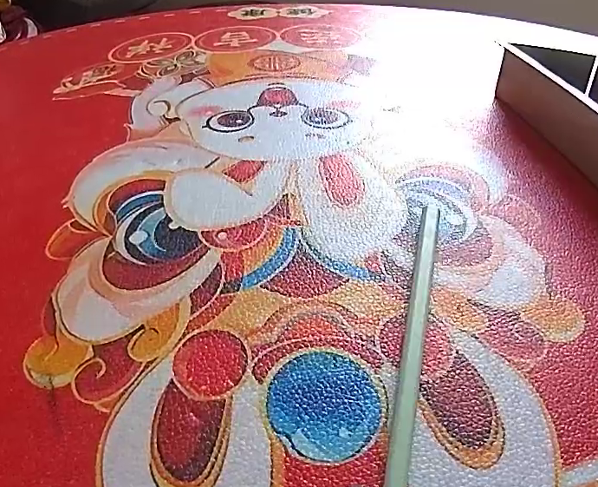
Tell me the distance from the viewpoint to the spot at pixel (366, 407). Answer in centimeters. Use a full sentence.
The camera is separated from the spot at pixel (366, 407) by 14.6 centimeters.
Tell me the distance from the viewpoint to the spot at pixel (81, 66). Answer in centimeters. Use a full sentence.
The camera is separated from the spot at pixel (81, 66) by 40.9 centimeters.
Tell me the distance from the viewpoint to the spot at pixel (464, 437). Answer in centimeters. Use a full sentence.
The camera is separated from the spot at pixel (464, 437) by 13.7 centimeters.
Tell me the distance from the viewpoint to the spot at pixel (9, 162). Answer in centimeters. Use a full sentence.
The camera is separated from the spot at pixel (9, 162) by 27.9 centimeters.
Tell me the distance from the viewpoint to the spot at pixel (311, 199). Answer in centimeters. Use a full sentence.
The camera is separated from the spot at pixel (311, 199) by 23.1 centimeters.
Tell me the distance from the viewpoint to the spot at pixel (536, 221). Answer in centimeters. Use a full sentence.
The camera is separated from the spot at pixel (536, 221) by 22.3 centimeters.
